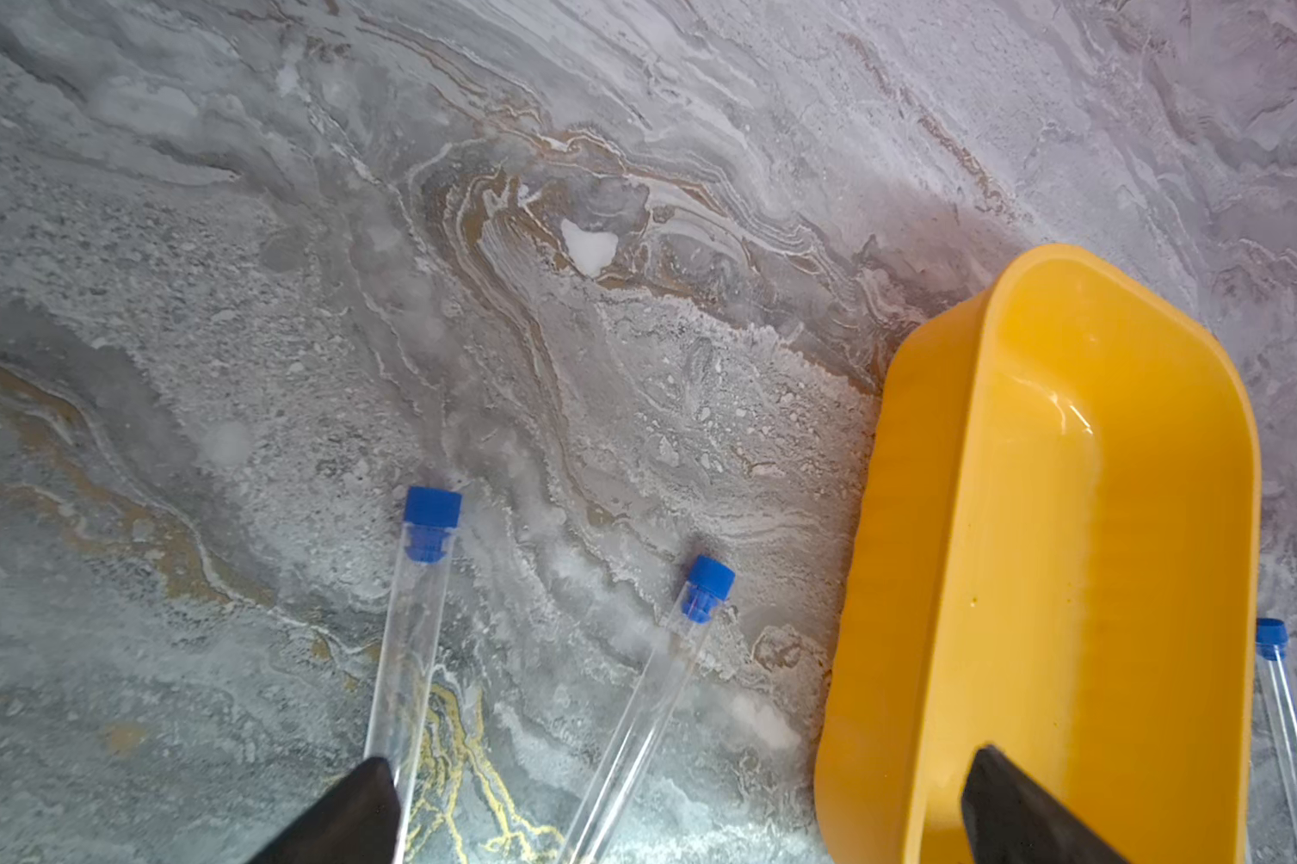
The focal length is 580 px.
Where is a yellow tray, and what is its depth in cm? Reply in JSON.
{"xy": [1071, 570], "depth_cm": 28.6}
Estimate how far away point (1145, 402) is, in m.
0.272
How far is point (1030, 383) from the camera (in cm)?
28.6
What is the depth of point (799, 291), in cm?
24.5
